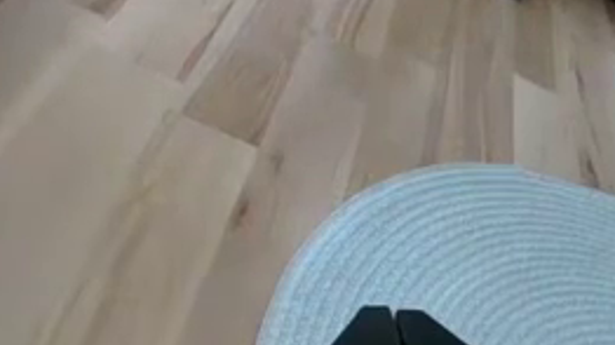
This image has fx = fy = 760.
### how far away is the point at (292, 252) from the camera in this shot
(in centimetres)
30.9 cm.

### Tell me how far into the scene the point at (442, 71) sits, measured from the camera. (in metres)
0.458 m.

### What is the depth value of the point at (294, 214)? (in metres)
0.326 m.

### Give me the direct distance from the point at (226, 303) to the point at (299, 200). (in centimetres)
7.0 cm.

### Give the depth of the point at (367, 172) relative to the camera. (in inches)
14.3 in.

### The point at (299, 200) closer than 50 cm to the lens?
Yes.

